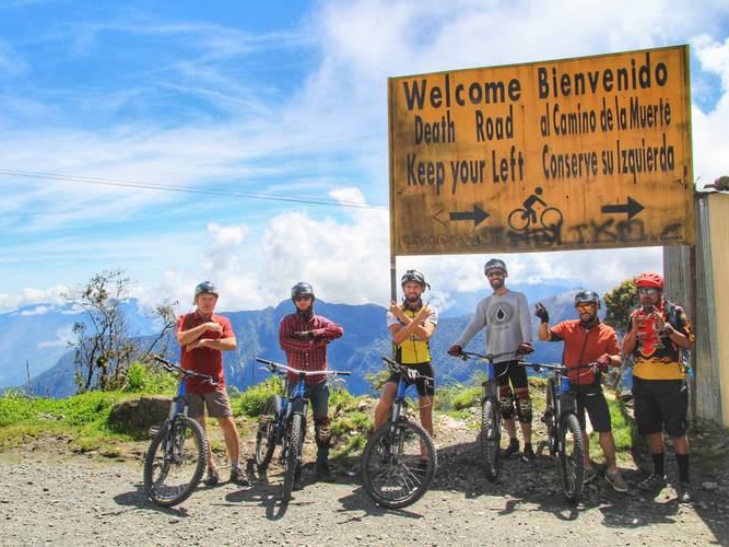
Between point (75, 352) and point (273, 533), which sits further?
point (75, 352)

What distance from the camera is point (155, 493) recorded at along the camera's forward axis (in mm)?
6379

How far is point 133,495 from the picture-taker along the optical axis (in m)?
6.75

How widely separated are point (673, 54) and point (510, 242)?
318 cm

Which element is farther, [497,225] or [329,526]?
[497,225]

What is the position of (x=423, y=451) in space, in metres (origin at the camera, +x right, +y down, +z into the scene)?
(0.56, 1.70, 6.33)

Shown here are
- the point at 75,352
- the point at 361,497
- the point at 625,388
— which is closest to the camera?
the point at 361,497

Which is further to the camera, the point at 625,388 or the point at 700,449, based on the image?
the point at 625,388

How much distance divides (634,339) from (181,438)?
180 inches

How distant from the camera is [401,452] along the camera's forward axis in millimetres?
6295

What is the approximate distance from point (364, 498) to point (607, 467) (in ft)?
8.33

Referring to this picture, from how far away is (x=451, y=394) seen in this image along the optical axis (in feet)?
35.7

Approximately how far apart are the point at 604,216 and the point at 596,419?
2981mm

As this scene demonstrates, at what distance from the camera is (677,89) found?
852 centimetres

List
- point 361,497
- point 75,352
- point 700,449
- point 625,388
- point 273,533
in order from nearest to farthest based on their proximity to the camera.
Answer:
point 273,533, point 361,497, point 700,449, point 625,388, point 75,352

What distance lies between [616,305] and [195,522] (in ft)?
41.2

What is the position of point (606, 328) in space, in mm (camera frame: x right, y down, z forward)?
(2454, 561, 6733)

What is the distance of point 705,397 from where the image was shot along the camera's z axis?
9380 millimetres

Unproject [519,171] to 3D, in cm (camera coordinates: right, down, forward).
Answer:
(204, -134, 869)

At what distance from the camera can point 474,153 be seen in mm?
8759

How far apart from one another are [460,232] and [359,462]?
3.18 meters

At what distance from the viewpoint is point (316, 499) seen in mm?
6540

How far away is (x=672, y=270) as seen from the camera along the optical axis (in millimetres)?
10576
